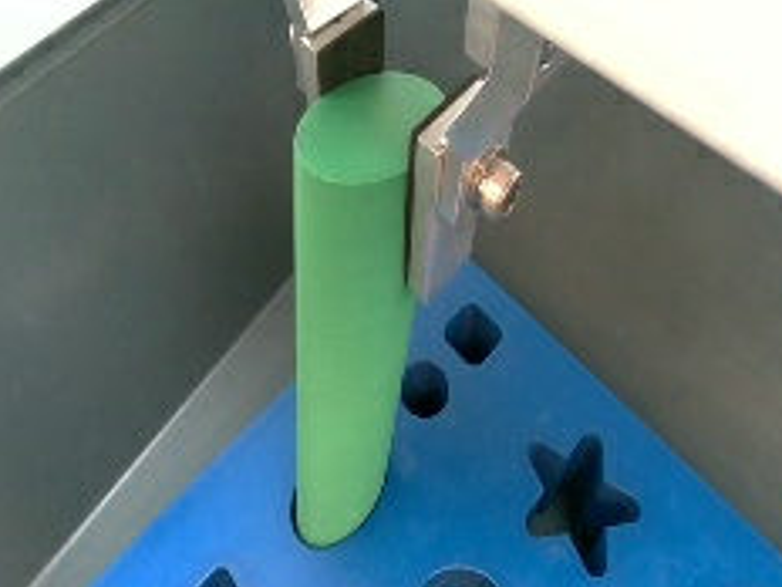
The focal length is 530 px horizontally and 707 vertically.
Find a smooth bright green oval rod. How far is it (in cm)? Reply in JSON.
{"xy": [352, 150], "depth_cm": 11.7}
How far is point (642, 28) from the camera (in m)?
0.062
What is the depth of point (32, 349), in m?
0.236
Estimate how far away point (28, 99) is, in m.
0.211
